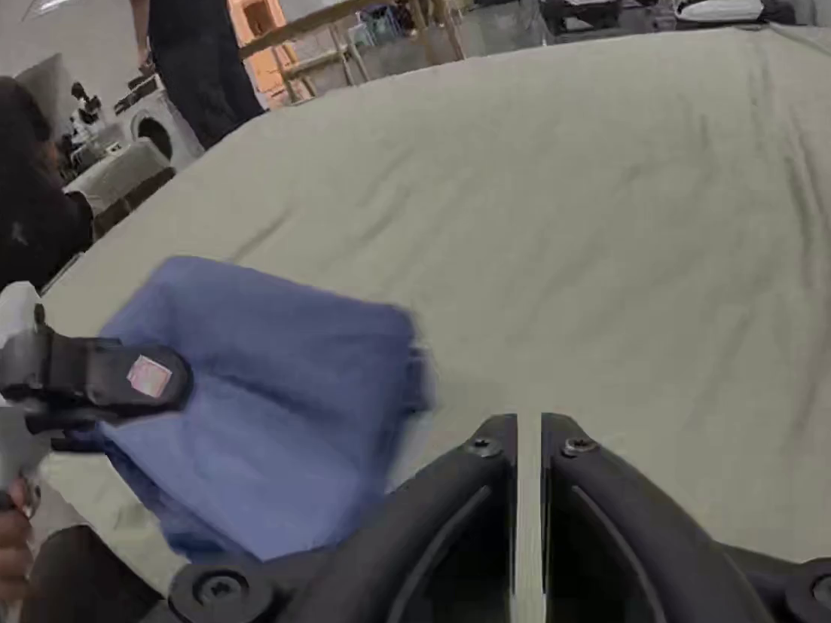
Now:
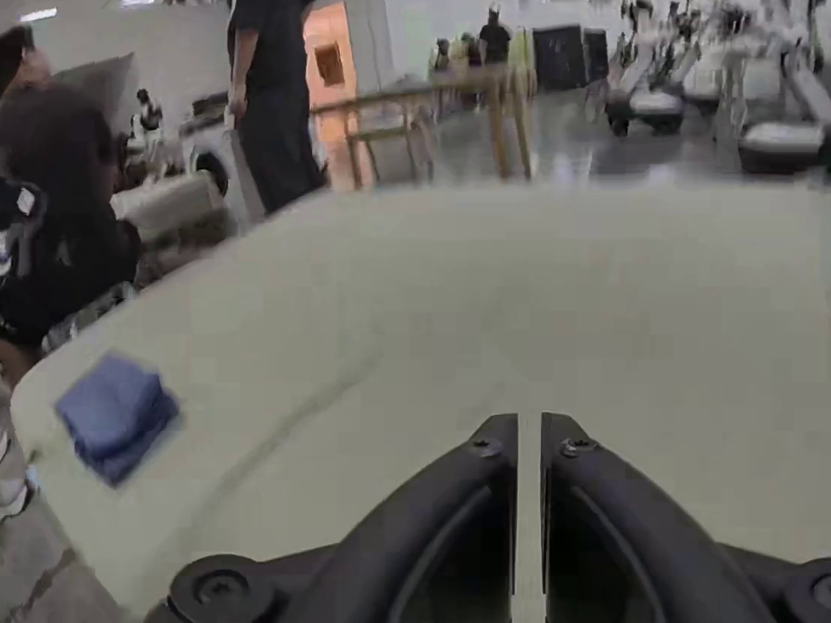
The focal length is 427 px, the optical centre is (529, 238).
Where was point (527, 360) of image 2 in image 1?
[434, 181]
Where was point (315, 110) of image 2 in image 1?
[245, 51]
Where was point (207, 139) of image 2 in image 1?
[143, 107]
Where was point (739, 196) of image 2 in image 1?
[666, 40]
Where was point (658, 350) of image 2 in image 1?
[569, 151]
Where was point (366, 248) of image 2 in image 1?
[293, 144]
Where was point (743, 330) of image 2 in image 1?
[660, 126]
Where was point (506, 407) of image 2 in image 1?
[411, 220]
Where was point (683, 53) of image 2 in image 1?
out of view
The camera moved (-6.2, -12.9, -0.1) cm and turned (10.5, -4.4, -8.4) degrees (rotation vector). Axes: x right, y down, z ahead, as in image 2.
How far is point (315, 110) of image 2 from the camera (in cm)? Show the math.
Same point in image 1: (245, 51)
Lens distortion: too large to triangulate
Estimated depth ≈ 194.8 cm
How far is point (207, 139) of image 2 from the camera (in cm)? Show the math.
Same point in image 1: (143, 107)
Lens distortion: too large to triangulate
Estimated depth ≈ 217.0 cm
